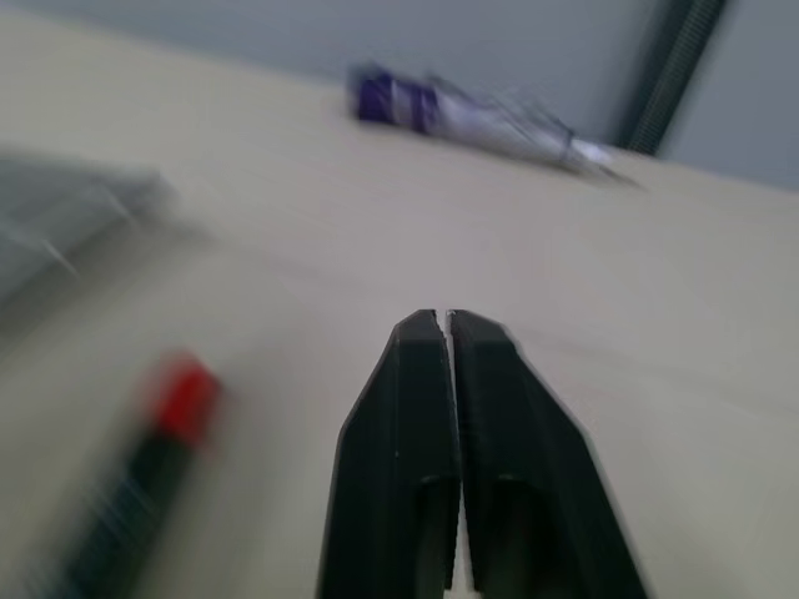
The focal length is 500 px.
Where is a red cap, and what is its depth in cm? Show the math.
Pixel: (190, 392)
Opposite edges: (161, 391), (212, 407)
Span in the image = sqrt((212 - 161)**2 + (407 - 391)**2) = 53 px
Real span ~ 1.6 cm
Distance from the camera = focal length * real span / span in the image = 500 * 1.6 / 53 = 15.1 cm
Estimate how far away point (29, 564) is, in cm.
11.8
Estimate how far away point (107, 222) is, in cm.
23.5
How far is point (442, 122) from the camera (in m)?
0.448
